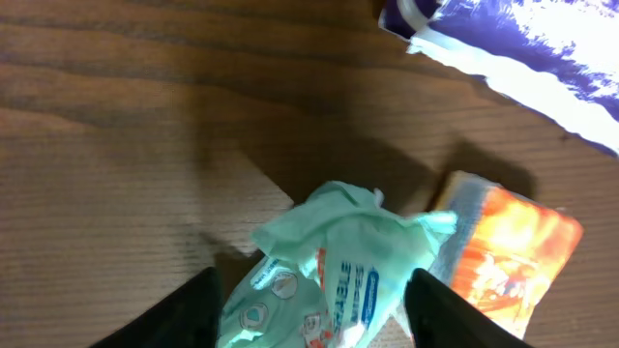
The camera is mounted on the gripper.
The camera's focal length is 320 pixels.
Which is nearer to us in this shot, the point at (488, 50) or the point at (283, 32)? Tell me briefly.
The point at (488, 50) is nearer.

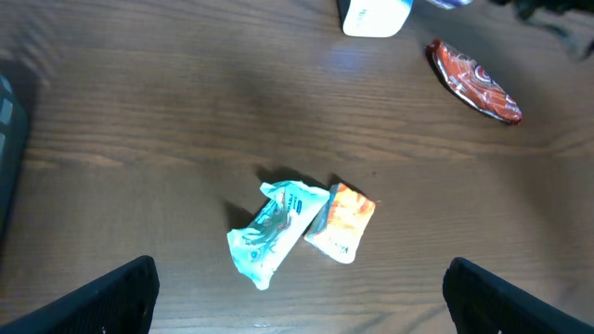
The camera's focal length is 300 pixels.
Which is nearer to us in this shot, the point at (11, 211) or the point at (573, 21)? Tell me briefly.
The point at (11, 211) is nearer.

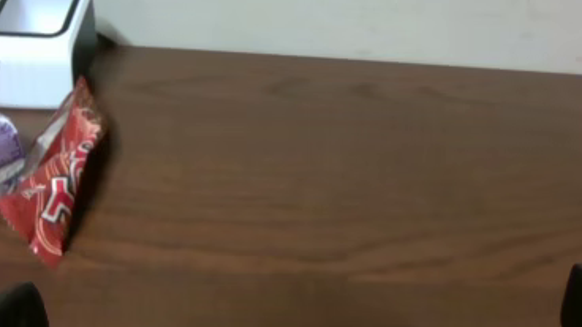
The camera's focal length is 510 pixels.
Which is nearer to us in this shot, the point at (163, 117) or the point at (223, 305)? Tell me briefly.
The point at (223, 305) is nearer.

